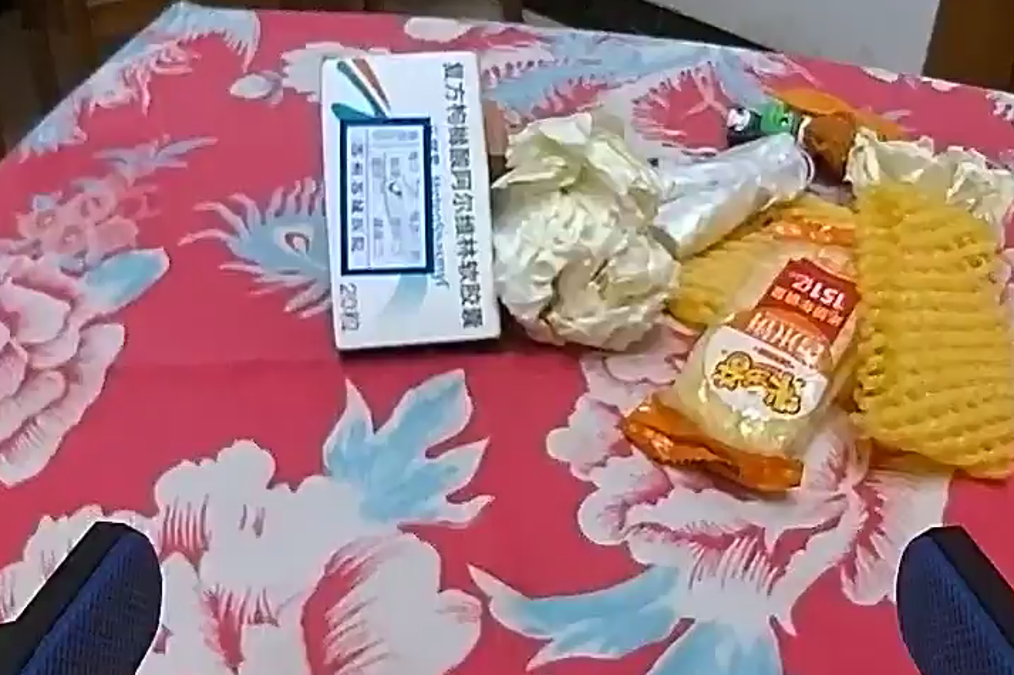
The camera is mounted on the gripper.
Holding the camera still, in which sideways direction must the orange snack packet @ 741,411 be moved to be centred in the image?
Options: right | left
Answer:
left
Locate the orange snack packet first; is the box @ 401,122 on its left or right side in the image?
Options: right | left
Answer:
left
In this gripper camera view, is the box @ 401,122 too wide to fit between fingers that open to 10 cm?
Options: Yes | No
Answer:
No
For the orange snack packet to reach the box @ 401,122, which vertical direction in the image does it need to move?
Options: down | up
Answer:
up
